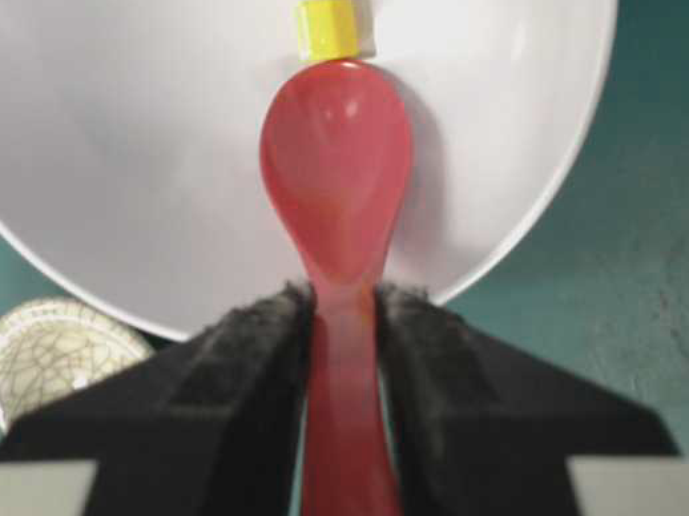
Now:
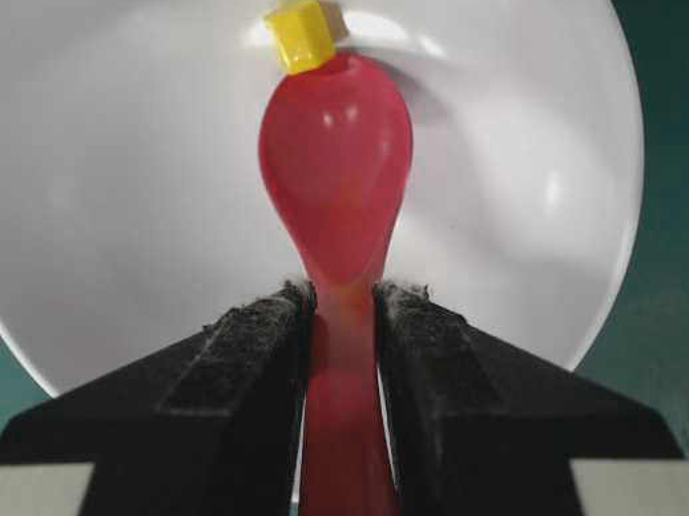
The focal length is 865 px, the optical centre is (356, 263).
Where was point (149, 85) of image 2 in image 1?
out of view
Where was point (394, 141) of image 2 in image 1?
moved
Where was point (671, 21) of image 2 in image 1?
out of view
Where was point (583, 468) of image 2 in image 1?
on the gripper
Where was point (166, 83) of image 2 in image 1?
out of view
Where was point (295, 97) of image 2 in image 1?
moved
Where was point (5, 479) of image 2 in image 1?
on the gripper
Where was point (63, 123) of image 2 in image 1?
out of view
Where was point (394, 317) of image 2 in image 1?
on the gripper
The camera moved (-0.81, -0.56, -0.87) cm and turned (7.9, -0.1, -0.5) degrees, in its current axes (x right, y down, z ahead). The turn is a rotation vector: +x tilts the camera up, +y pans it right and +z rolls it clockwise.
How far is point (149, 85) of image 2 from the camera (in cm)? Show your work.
In image 1: out of view, so can't triangulate
Estimated depth ~ 21.5 cm
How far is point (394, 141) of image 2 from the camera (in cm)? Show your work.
In image 1: it moved, so can't triangulate
Estimated depth ~ 18.4 cm
